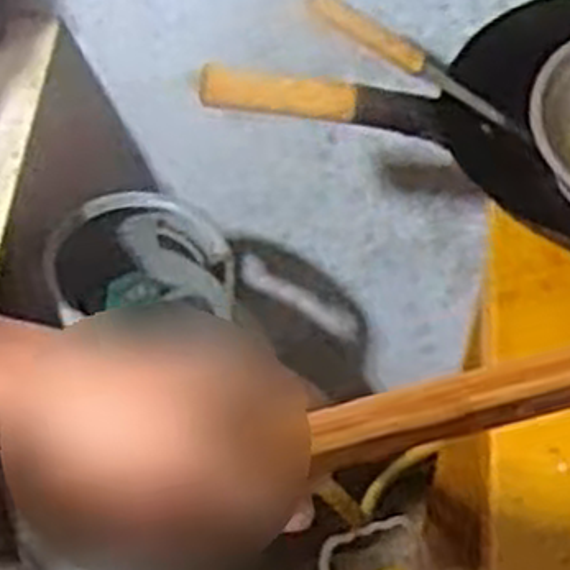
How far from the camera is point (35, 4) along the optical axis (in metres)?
1.33

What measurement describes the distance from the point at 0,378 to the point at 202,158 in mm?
1002

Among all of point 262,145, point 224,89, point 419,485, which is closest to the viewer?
point 224,89

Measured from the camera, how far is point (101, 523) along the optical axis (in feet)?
1.74

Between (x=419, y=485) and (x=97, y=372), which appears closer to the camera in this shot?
(x=97, y=372)

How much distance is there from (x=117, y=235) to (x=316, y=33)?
294 millimetres

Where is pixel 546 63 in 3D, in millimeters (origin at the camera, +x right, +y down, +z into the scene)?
(244, -207, 1198)

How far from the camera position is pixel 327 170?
1489mm

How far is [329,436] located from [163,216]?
2.770ft

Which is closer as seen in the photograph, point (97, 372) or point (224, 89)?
point (97, 372)

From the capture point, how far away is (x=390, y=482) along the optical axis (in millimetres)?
1616

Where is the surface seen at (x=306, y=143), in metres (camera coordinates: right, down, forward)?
(0.024, -0.159, 1.451)

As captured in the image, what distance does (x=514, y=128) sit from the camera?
1.14 metres

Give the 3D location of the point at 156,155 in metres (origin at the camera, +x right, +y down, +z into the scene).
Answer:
(-0.147, -0.150, 1.486)

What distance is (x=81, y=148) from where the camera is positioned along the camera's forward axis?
1510mm

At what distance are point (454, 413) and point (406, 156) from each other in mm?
934

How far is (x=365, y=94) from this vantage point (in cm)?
111.2

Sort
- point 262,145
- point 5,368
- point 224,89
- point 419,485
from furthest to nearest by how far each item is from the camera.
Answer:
point 419,485 → point 262,145 → point 224,89 → point 5,368

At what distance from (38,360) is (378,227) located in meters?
1.07

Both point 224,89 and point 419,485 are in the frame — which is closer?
point 224,89

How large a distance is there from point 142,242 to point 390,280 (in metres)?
0.38

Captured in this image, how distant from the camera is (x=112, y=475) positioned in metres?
0.51

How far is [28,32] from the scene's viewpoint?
4.229ft
